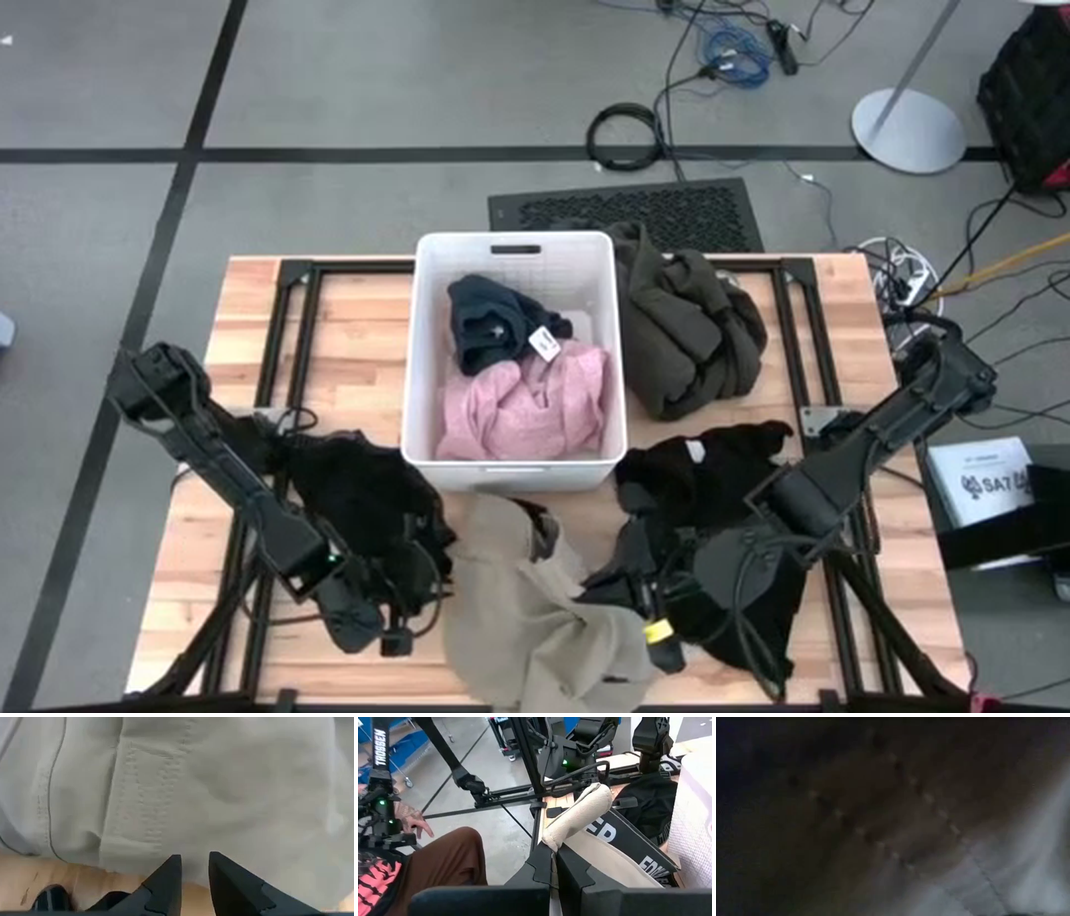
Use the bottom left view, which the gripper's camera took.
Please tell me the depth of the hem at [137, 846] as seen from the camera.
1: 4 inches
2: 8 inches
1
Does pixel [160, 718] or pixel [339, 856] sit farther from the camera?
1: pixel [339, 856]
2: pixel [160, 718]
1
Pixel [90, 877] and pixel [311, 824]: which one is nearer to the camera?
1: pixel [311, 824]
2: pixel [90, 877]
1
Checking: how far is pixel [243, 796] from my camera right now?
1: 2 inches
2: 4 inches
2
